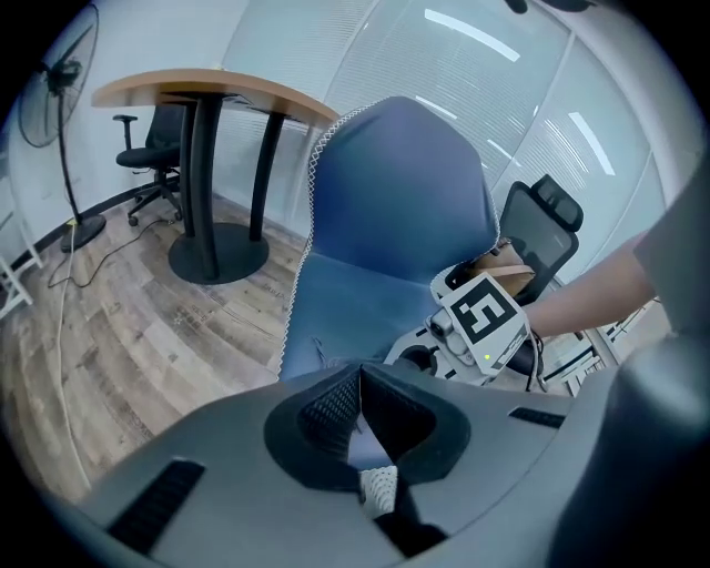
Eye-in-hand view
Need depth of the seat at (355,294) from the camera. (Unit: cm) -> 34.0 cm
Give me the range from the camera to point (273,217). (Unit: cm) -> 113.5 cm
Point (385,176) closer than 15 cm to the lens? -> no
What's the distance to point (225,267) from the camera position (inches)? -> 27.2 in
